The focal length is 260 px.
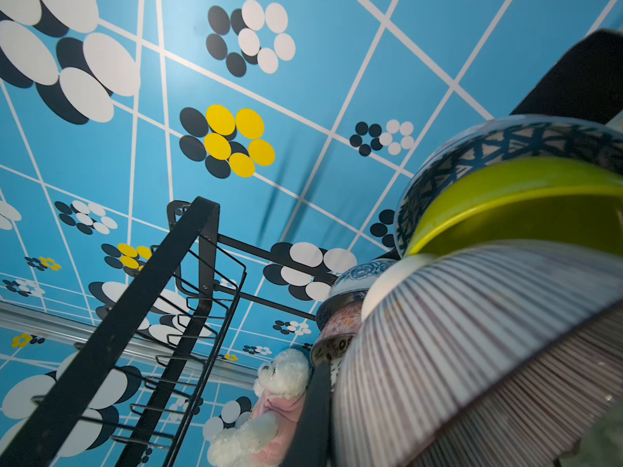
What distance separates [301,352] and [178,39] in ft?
1.897

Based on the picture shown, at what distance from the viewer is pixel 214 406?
71.4cm

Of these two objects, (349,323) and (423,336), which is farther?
(349,323)

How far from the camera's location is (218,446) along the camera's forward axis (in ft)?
2.013

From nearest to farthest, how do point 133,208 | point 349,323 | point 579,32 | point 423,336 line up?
1. point 423,336
2. point 349,323
3. point 579,32
4. point 133,208

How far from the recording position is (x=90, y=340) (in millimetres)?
147

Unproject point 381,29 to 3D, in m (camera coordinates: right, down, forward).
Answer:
(0.062, -0.168, 0.223)

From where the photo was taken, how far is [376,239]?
1.247ft

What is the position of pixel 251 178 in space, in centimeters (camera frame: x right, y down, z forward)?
(-7.7, -6.9, 35.0)

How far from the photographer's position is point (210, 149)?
0.333 m

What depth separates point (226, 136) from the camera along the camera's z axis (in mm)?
317

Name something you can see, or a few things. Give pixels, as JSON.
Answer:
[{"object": "lime green bowl", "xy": [549, 202]}]

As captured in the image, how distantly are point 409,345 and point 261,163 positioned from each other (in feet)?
0.998

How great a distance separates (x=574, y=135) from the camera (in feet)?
0.305

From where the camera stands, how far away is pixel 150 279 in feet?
0.572

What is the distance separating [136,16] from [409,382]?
348mm

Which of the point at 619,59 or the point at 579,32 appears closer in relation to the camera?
the point at 619,59

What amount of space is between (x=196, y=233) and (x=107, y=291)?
0.545 metres
